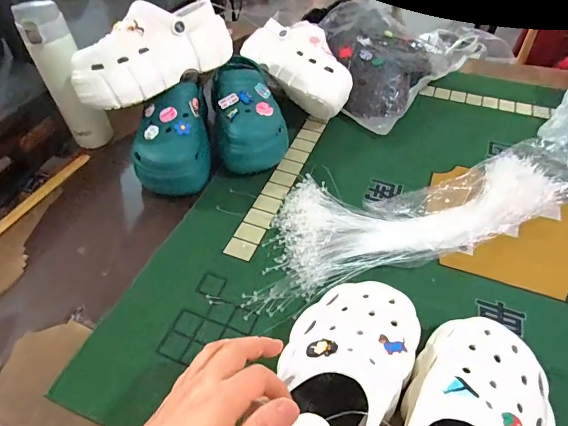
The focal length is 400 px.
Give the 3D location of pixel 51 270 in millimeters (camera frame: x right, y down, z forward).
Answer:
(-300, 75, 513)

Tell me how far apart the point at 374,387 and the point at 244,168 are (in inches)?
14.59

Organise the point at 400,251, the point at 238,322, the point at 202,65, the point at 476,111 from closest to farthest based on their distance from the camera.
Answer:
the point at 238,322 → the point at 400,251 → the point at 202,65 → the point at 476,111

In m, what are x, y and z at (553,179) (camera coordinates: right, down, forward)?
(0.406, -0.051, 0.599)

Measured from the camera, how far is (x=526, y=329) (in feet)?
1.517

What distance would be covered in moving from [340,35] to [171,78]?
1.117ft

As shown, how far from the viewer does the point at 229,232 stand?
1.834ft

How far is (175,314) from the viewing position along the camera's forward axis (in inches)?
18.45

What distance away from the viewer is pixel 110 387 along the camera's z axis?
0.419m

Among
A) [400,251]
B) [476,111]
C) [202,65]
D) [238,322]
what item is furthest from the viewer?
[476,111]

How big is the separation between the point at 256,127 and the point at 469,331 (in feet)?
1.305

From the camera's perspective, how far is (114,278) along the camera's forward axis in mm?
498

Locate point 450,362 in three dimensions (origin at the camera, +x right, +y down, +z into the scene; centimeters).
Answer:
(15.1, 13.5, 35.9)

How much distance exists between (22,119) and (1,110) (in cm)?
3.8

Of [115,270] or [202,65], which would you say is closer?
[115,270]

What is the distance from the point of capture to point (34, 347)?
45.0cm

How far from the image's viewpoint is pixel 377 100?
28.08 inches

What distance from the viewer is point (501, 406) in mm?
328

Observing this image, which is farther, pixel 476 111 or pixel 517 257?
pixel 476 111

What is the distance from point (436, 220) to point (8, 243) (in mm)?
588

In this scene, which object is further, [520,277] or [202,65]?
[202,65]

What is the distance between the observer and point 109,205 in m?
0.589

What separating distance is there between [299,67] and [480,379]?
0.525 meters
